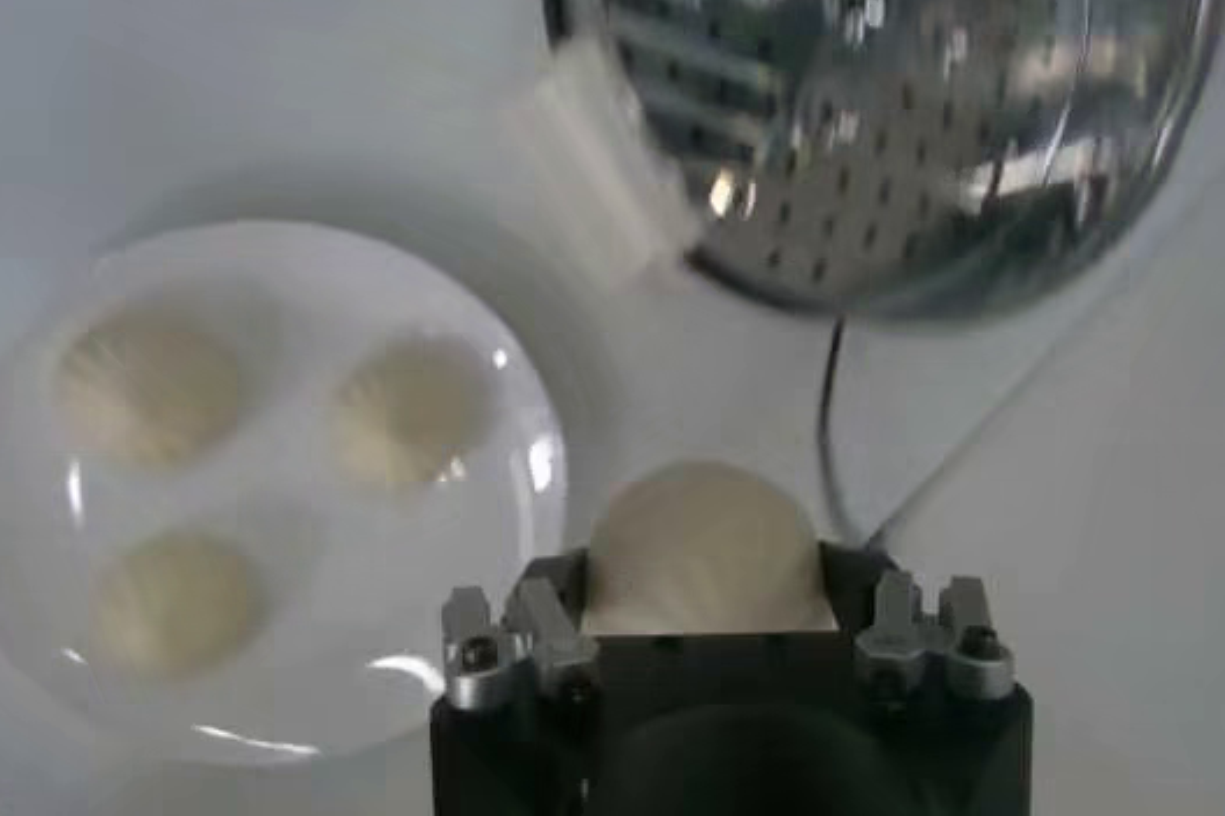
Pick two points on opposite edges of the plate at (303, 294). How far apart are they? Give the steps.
Real size ≈ 31.8 cm
Edge pixels: (79, 712), (429, 265)
Size in pixels = sqrt((429 - 79)^2 + (712 - 265)^2) = 568 px
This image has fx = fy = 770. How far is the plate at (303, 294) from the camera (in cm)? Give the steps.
Distance = focal length * real size / size in pixels = 770 * 31.8 / 568 = 43.1 cm
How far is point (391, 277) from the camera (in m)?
0.430
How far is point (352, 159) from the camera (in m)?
0.432
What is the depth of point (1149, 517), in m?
0.643
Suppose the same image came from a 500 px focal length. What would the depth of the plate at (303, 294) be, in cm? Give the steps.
Distance = focal length * real size / size in pixels = 500 * 31.8 / 568 = 28.0 cm
